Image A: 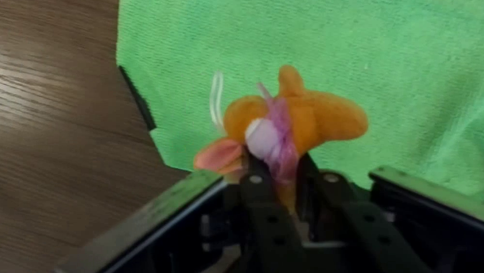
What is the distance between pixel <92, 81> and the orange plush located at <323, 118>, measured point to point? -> The real-world distance between pixel <92, 81> and the orange plush located at <323, 118> is approximately 18.6 centimetres.
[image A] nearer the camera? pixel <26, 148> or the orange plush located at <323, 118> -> Depth-wise, of pixel <26, 148> and the orange plush located at <323, 118>, the nearer is the orange plush located at <323, 118>.
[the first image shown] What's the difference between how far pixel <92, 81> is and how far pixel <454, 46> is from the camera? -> Taking pixel <454, 46> as the reference, pixel <92, 81> is farther away by 3.7 centimetres.
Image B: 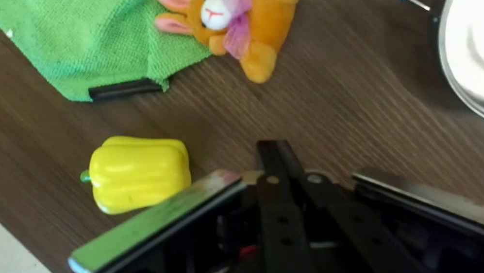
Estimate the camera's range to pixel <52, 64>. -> Pixel <52, 64> appears at a camera distance of 23.4 centimetres.
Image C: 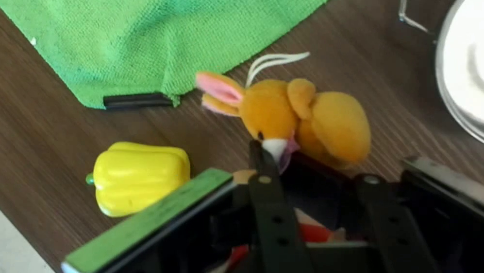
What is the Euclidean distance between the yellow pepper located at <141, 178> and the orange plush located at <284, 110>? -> The distance separating the yellow pepper located at <141, 178> and the orange plush located at <284, 110> is roughly 10.5 centimetres.
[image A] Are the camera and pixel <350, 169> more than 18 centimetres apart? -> yep
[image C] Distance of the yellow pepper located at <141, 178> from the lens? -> Looking through the camera, the yellow pepper located at <141, 178> is about 21.4 centimetres away.
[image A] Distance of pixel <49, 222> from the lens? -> The camera sees pixel <49, 222> at a depth of 28.6 centimetres.
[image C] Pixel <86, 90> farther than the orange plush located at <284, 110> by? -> The extra depth of pixel <86, 90> over the orange plush located at <284, 110> is 9.6 centimetres.
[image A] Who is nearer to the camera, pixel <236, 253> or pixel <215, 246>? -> When pixel <236, 253> and pixel <215, 246> are compared by distance to the camera, the closer is pixel <215, 246>.
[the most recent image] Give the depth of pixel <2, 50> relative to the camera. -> The depth at pixel <2, 50> is 26.3 centimetres.
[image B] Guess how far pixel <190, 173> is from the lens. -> The camera is separated from pixel <190, 173> by 23.3 centimetres.
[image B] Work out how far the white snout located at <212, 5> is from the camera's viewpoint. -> The distance between the lens and the white snout located at <212, 5> is 17.8 centimetres.
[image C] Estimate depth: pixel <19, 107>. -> Pixel <19, 107> appears at a camera distance of 27.1 centimetres.
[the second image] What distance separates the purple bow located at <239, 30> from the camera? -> The picture puts the purple bow located at <239, 30> at a depth of 17.9 centimetres.
